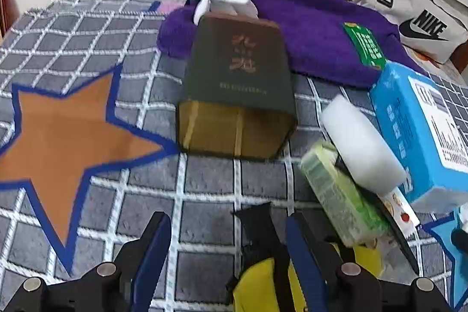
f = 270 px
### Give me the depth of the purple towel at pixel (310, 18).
37cm.

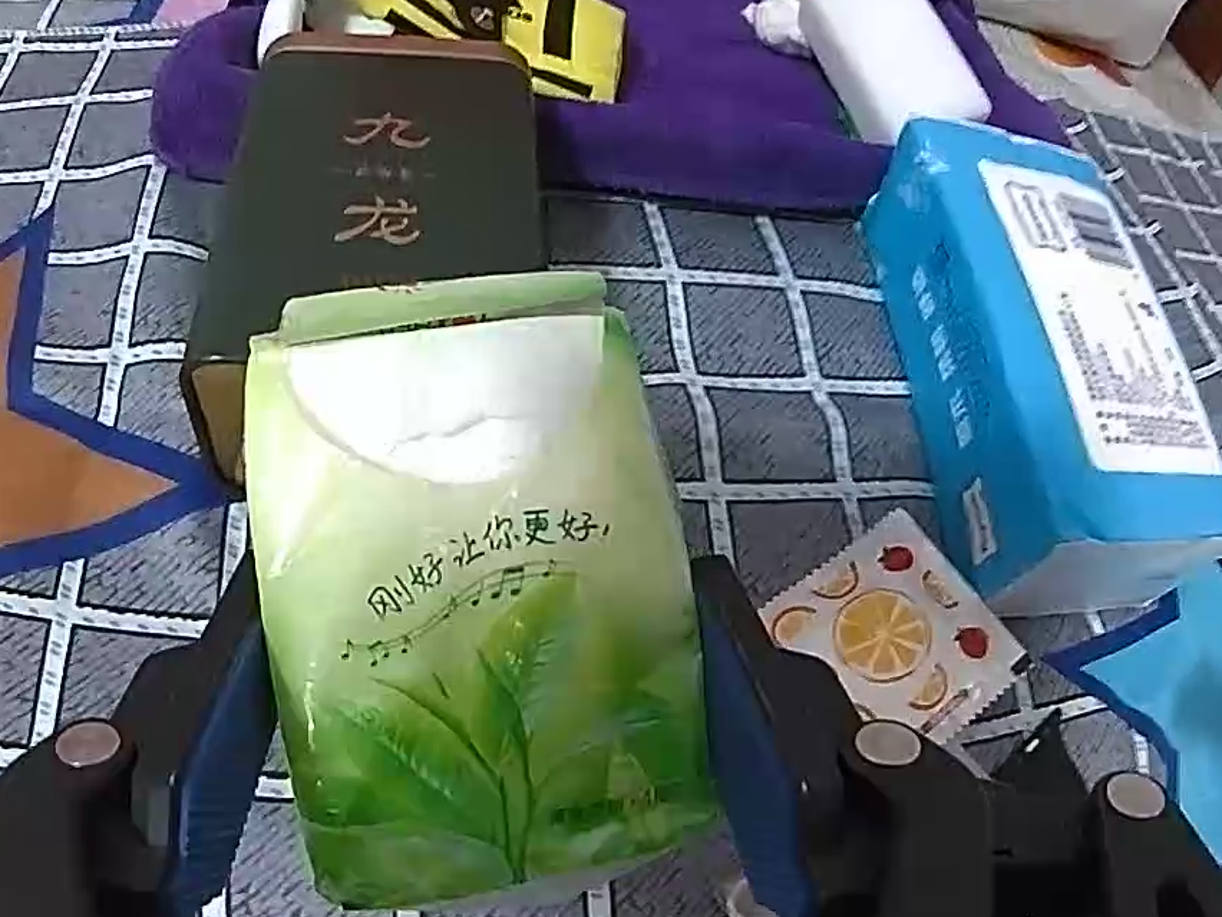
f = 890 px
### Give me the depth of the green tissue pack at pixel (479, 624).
10cm.

